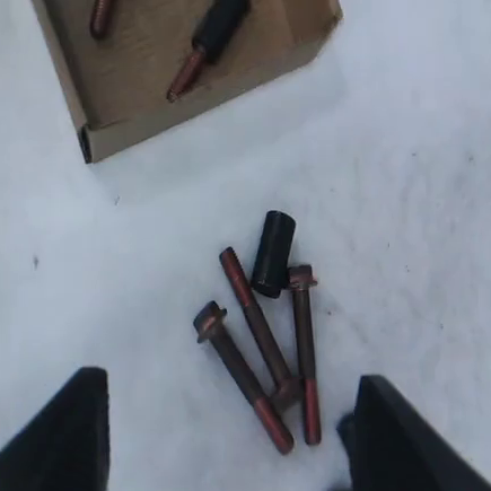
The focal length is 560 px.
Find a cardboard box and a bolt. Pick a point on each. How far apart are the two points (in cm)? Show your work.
Cardboard box: pixel (115, 79), depth ≈ 28.5 cm
Bolt: pixel (210, 327), depth ≈ 26.5 cm
Gap in the image plane ≈ 13.3 cm
Depth gap = 28.5 - 26.5 = 2.0 cm
Distance = √(gap in the image plane² + depth gap²) = √(13.3² + 2.0²) = 13.4 cm
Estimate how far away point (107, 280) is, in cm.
27.4
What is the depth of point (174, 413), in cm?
26.8
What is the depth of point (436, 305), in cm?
30.0
